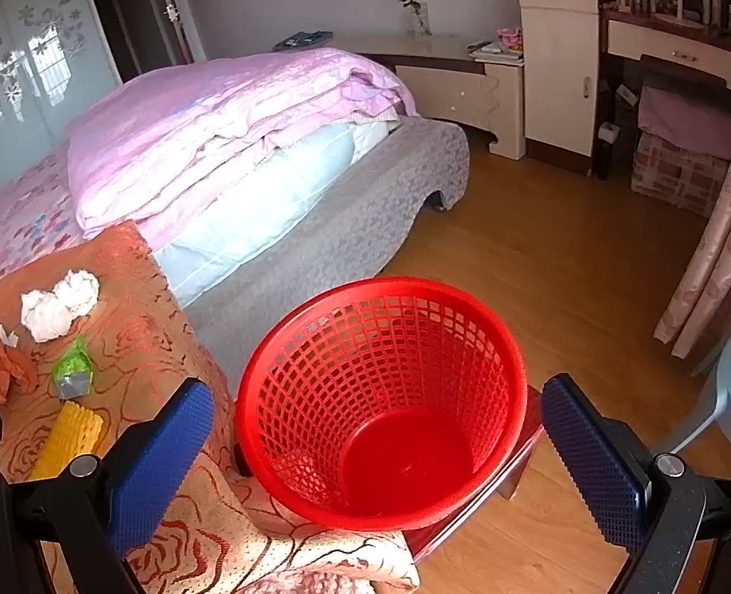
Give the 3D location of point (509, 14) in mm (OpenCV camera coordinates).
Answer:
(622, -1216, 1359)

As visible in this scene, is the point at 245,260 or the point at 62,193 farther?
the point at 62,193

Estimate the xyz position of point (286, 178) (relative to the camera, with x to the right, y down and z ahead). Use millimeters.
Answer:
(-182, -269, 887)

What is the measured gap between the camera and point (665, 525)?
46mm

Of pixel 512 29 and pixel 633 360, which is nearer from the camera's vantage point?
pixel 633 360

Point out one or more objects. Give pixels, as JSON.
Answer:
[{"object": "red mesh basket", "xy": [379, 404]}]

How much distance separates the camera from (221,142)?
77.9 cm

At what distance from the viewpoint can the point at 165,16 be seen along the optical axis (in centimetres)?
282.3

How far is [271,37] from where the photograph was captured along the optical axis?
265.3cm

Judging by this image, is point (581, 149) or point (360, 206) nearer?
point (360, 206)

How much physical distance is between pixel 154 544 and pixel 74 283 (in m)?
0.25

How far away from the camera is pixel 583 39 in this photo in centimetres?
94.0

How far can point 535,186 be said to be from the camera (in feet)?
4.29

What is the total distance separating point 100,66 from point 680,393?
4167 millimetres

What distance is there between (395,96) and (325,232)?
48.8 cm

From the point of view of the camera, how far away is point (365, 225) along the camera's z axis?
1.00 m

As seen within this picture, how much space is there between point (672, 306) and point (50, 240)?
1449 millimetres

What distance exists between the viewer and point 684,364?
0.72 m
